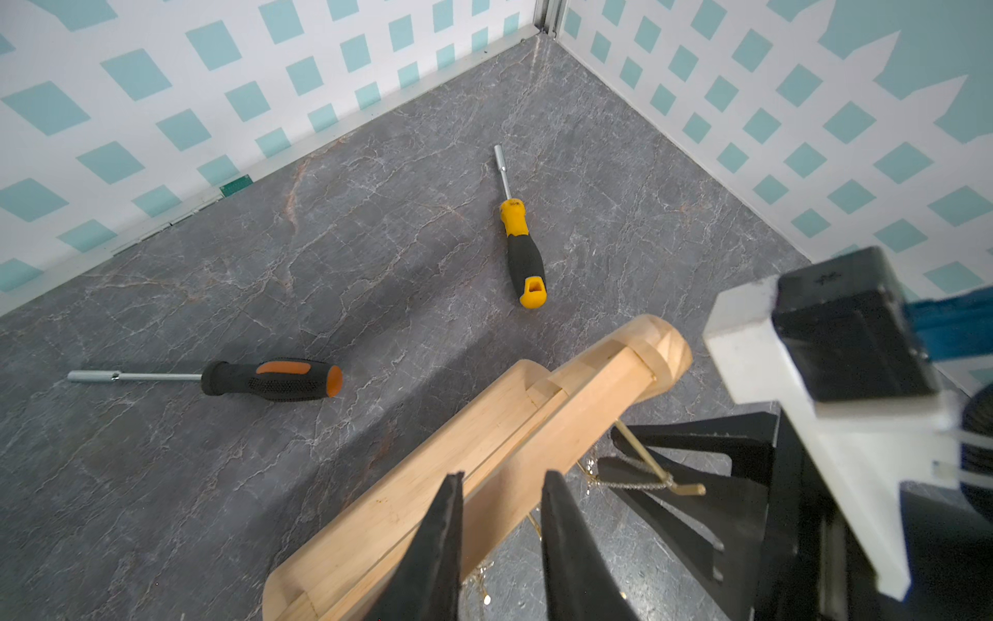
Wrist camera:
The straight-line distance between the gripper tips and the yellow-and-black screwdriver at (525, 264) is 10 in.
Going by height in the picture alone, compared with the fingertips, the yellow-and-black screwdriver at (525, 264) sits higher.
